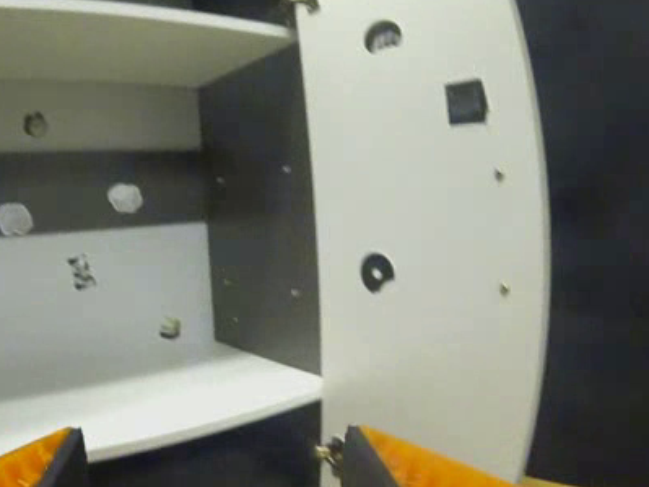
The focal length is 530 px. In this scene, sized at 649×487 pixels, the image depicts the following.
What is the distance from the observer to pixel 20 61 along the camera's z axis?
1.563ft

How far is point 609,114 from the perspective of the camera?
3.898 feet

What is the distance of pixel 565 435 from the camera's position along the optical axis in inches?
44.13

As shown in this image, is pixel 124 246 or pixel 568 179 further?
pixel 568 179

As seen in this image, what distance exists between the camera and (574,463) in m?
1.148

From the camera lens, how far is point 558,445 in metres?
1.117

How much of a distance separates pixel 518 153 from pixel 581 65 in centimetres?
105.1

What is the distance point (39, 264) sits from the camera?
1.879 ft

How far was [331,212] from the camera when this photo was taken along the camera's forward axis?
525mm

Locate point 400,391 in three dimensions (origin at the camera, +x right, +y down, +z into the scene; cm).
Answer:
(7.6, 15.6, 46.9)

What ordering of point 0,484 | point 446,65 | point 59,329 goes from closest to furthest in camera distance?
point 0,484
point 446,65
point 59,329

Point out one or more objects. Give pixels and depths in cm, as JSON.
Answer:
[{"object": "white cabinet", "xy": [85, 36], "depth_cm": 44.8}]

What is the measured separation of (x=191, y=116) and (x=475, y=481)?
0.701 meters

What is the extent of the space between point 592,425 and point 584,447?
0.067 metres

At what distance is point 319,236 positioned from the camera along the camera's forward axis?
0.540 metres

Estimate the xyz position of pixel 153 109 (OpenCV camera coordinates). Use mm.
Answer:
(-235, -213, 676)

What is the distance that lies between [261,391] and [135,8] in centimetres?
46.6

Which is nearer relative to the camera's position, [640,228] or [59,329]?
[59,329]
